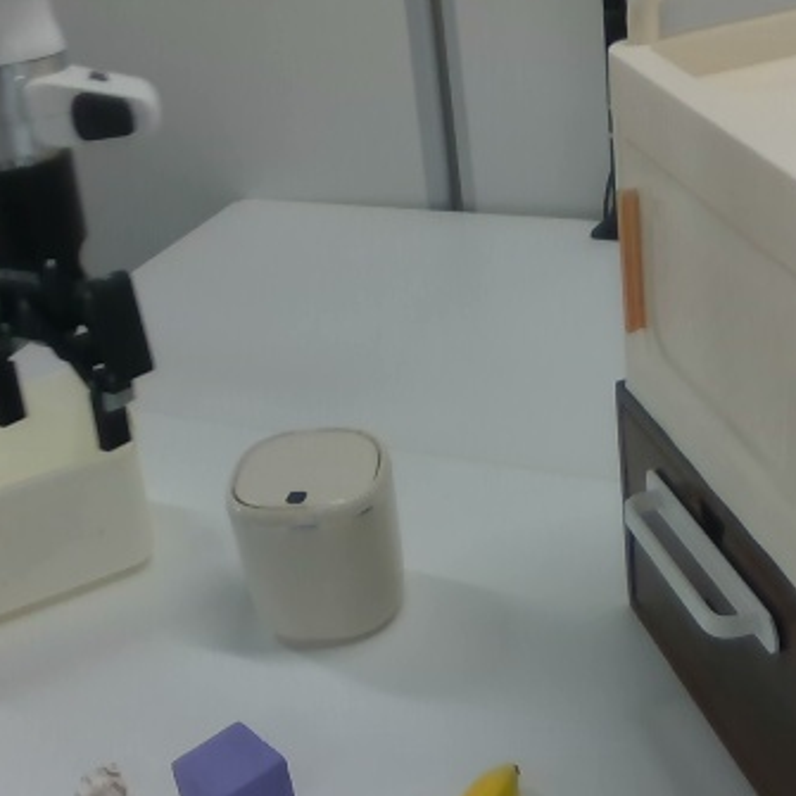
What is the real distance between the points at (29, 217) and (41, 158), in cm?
3.4
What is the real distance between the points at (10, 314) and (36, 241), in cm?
6.4
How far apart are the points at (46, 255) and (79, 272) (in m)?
0.024
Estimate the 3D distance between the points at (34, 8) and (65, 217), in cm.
10.8
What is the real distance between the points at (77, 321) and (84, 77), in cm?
13.5
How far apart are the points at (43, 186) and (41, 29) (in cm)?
8.0
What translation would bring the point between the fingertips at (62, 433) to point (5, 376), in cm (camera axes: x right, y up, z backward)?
-3.7, 3.6, -1.1
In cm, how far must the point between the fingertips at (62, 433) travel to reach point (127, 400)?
6.3
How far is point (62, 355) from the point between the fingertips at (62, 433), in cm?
7.2
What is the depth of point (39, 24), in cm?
75.0
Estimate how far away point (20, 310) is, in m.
0.810
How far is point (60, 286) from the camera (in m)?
0.796
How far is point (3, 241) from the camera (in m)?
0.777
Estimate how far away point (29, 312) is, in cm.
80.6
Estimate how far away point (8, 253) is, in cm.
78.0
